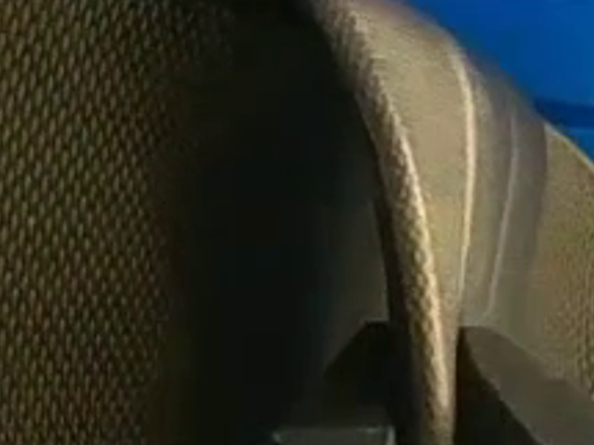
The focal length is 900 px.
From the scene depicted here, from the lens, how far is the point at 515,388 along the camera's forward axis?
0.08 metres

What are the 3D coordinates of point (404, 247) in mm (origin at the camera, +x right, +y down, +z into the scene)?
(10, 2, 86)

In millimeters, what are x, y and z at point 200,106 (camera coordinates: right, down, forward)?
(-14, -17, 135)

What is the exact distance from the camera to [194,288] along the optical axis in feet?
0.44

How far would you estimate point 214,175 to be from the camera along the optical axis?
0.447 feet

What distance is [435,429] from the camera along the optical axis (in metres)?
0.09

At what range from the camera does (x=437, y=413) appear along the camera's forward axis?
86mm

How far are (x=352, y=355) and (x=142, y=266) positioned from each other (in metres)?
0.05

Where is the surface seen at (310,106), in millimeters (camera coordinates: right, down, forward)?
(2, -18, 136)

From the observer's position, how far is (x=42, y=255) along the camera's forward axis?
0.409 feet

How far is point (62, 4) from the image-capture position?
126 millimetres

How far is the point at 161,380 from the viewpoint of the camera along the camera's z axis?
0.13 metres

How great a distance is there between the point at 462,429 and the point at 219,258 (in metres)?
0.06

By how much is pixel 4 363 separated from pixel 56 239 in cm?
1.8

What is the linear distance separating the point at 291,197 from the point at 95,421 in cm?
4.3

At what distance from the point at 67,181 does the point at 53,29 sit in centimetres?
2.1

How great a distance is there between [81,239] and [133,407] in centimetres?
2.5

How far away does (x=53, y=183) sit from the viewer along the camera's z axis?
0.13 meters
